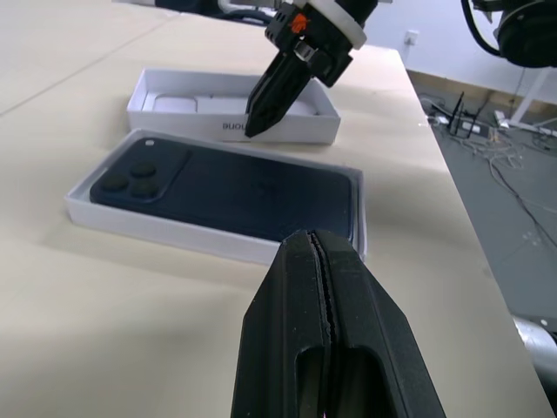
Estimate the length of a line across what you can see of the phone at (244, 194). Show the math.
Actual size ≈ 15.6 cm
Opposite edges: (108, 169), (352, 215)
Size in pixels = √((352 - 108)² + (215 - 169)²) = 248 px
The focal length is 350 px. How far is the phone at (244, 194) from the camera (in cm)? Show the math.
Depth = focal length × actual size / size in pixels = 350 × 15.6 / 248 = 22.0 cm
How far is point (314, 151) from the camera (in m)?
0.31
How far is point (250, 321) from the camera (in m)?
0.07
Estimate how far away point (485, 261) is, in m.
0.23
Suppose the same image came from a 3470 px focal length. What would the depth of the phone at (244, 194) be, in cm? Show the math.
Depth = focal length × actual size / size in pixels = 3470 × 15.6 / 248 = 218.3 cm
